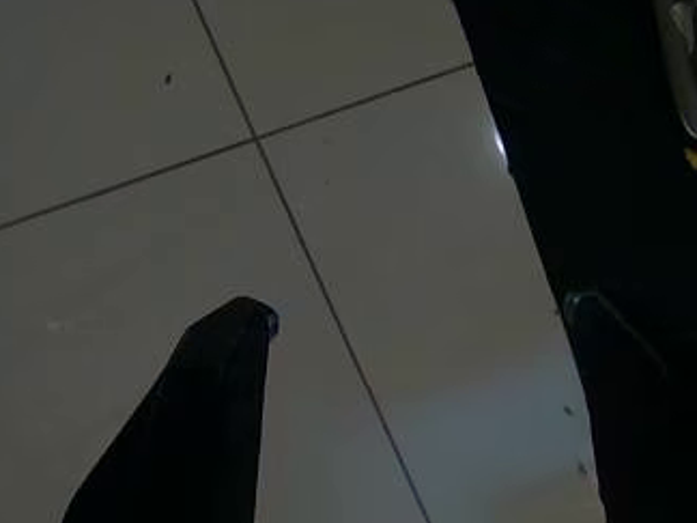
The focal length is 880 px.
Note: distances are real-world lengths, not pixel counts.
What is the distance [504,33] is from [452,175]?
0.119 meters

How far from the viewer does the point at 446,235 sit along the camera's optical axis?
707 millimetres

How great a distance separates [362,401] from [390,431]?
38 millimetres

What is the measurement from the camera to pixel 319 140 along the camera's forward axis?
70.5 cm

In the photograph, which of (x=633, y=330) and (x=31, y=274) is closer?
(x=633, y=330)

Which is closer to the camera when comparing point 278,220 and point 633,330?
point 633,330

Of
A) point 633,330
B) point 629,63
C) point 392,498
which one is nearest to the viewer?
point 633,330

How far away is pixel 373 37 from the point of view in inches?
25.77

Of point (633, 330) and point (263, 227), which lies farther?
point (263, 227)

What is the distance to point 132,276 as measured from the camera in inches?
31.80

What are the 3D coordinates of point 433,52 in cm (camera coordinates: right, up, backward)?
(6.4, 15.6, -64.7)

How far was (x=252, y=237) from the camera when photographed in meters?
0.758

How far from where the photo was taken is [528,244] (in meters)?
0.691

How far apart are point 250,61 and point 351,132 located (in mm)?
99

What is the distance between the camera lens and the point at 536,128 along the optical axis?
64.7 cm

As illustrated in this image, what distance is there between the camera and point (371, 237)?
28.51 inches

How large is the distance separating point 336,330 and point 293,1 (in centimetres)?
28.1

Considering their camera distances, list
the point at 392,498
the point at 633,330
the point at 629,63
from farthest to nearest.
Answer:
the point at 392,498 → the point at 629,63 → the point at 633,330

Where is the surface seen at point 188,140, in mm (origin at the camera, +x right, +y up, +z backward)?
(-135, 102, -740)

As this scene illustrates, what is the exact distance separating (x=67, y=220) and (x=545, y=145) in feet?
1.433

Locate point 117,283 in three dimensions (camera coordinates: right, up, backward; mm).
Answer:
(-213, -19, -815)

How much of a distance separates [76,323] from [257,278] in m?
0.196

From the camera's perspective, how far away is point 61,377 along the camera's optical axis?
86.6 cm
